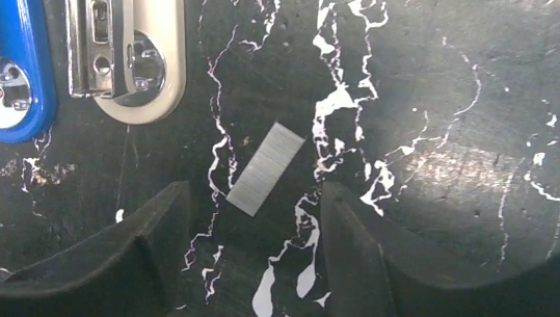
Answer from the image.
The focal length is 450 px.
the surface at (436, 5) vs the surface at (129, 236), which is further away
The surface at (436, 5).
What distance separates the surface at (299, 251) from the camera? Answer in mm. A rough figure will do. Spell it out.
One hundred eighty-one millimetres.
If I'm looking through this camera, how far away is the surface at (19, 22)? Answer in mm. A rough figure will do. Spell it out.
One hundred sixty-two millimetres.
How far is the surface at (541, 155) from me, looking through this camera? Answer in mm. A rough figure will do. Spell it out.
One hundred sixty millimetres.
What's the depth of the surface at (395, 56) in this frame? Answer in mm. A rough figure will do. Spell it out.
One hundred fifty-seven millimetres.
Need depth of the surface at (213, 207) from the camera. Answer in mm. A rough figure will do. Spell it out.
One hundred eighty-one millimetres.
